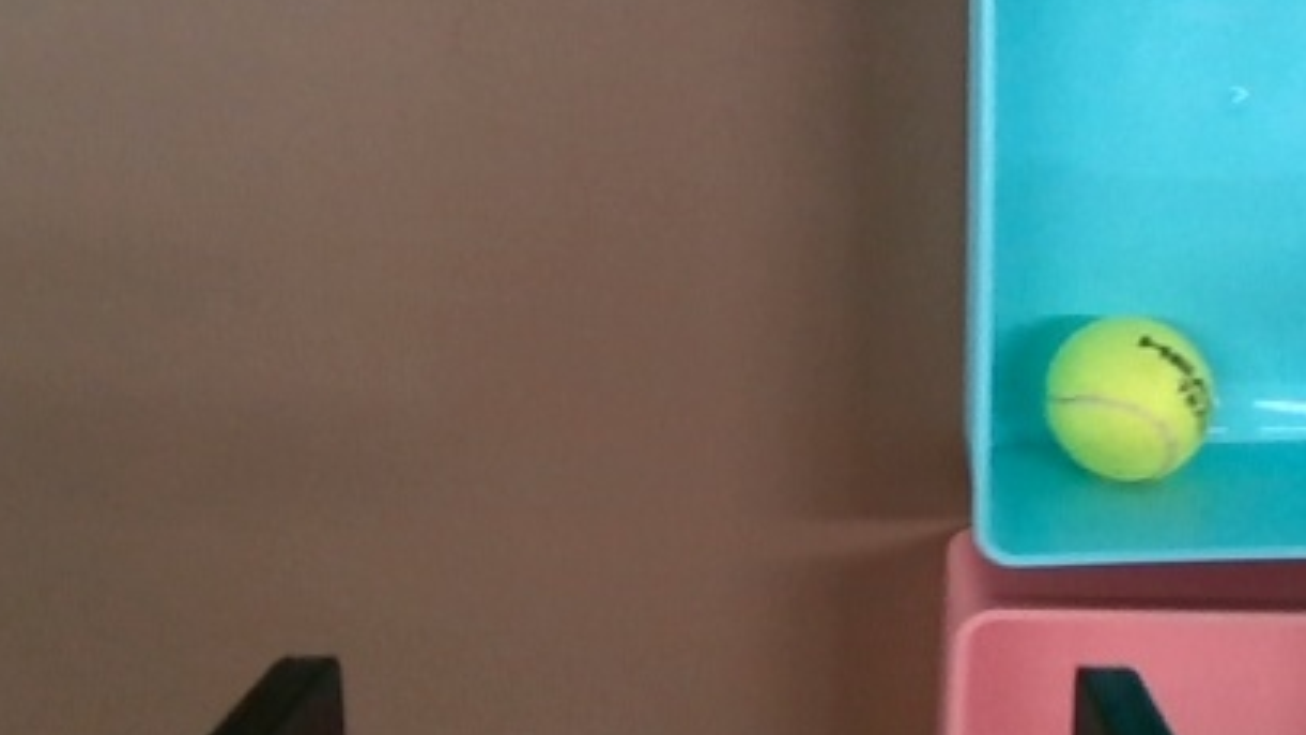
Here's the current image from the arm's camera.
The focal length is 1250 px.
To slide the yellow-green tennis ball away from the centre of the photo, which side of it should you push on, left or right?
Left
A crop window starts centred on the image; to bring it closer to the yellow-green tennis ball, should it slide right or left?
Right
